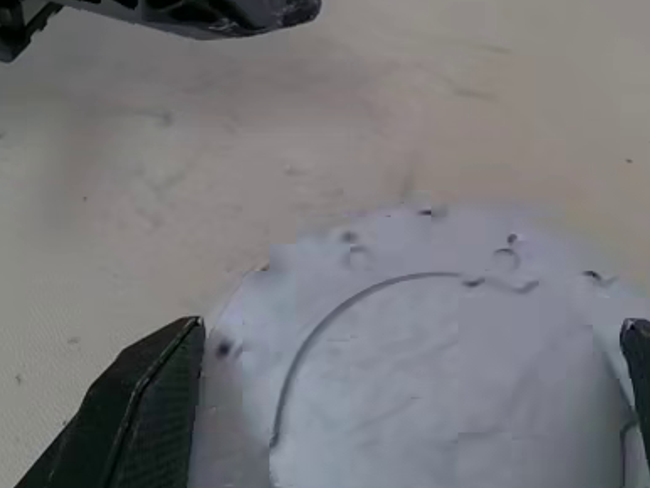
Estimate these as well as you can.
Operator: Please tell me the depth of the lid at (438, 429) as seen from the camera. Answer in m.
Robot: ~0.094 metres
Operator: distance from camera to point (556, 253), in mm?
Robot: ~112 millimetres
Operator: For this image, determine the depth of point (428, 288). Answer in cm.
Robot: ~10.7 centimetres
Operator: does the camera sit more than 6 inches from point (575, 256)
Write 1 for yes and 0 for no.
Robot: 0
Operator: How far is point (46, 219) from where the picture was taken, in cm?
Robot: ~17.5 centimetres
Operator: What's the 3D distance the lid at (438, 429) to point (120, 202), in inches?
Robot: ~4.5 inches
